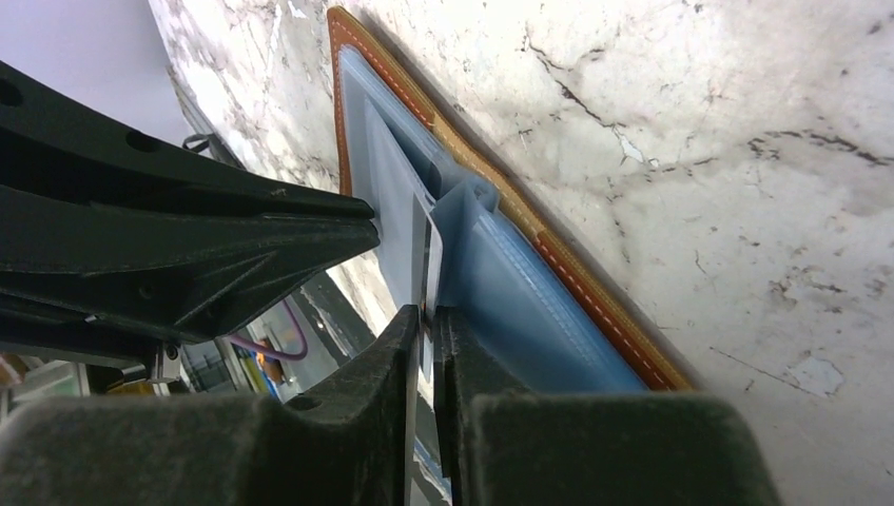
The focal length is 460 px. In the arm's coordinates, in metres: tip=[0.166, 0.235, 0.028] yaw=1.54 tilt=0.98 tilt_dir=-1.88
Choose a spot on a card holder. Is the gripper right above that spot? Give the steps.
Card holder: at (461, 260)
Where the gripper would land: (473, 291)
Offset right in the image ≈ 0.012 m, after correcting for the viewing angle (in raw pixels, the point is left of the landing spot)
Offset up in the image ≈ 0.026 m
Image right, in the arm's axes = (cos(yaw), sin(yaw)) = (cos(1.54), sin(1.54)) = (0.031, 1.000)
Image up, in the arm's axes = (-sin(yaw), cos(yaw)) = (-1.000, 0.031)
Move = offset right * image right + offset up * image up = 0.012 * (0.031, 1.000) + 0.026 * (-1.000, 0.031) = (-0.026, 0.013) m
Goal = tip + move = (0.166, 0.235) + (-0.026, 0.013) = (0.140, 0.248) m
Length of the move = sqrt((-0.026)^2 + 0.013^2) = 0.029 m
Lined up (within 0.02 m)? 0.029 >= 0.02, so no
